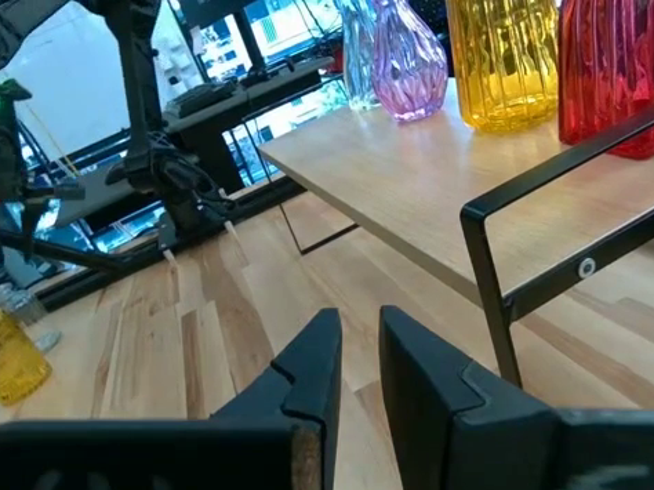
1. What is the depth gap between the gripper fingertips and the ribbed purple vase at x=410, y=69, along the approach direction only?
About 28.3 centimetres, forward only.
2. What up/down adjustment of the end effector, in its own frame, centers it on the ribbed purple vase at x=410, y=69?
Go 6.5 centimetres up.
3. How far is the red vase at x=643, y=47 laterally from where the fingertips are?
Looks like 12.8 centimetres right.
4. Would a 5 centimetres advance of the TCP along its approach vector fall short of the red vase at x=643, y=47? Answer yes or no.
Yes
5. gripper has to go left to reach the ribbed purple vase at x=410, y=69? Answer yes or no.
No
